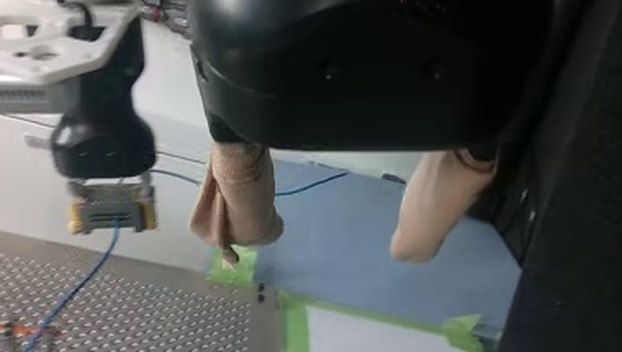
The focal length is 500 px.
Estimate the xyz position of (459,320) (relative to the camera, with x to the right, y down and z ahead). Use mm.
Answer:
(255, 248, 848)

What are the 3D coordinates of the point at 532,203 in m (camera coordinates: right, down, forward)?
(0.481, 0.061, 1.078)

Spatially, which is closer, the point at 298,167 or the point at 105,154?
the point at 105,154

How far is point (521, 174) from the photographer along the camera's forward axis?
3.758 feet

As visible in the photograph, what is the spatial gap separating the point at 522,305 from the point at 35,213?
2.553ft

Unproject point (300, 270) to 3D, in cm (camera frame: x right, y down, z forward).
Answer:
(-1.9, 17.0, 88.4)

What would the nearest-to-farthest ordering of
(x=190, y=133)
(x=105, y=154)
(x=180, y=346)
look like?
(x=105, y=154), (x=180, y=346), (x=190, y=133)

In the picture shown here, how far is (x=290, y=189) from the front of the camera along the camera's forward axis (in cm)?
111.9

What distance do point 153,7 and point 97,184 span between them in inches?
38.22

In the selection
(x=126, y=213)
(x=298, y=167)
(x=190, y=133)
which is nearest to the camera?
(x=126, y=213)

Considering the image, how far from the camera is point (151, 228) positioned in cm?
39.8

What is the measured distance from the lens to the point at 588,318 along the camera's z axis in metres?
0.637

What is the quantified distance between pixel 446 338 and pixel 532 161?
515mm

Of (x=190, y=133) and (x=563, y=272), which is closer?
(x=563, y=272)

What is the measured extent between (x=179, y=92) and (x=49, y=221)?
634 mm

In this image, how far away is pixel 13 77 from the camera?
9.95 inches

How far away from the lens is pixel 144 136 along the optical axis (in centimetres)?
36.9

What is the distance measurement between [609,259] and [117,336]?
24.14 inches

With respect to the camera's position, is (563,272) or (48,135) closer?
(563,272)

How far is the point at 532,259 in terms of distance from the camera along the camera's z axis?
650 millimetres

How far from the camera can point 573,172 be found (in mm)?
625

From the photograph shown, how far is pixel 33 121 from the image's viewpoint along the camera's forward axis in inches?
44.69

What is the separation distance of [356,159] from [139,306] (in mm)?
847
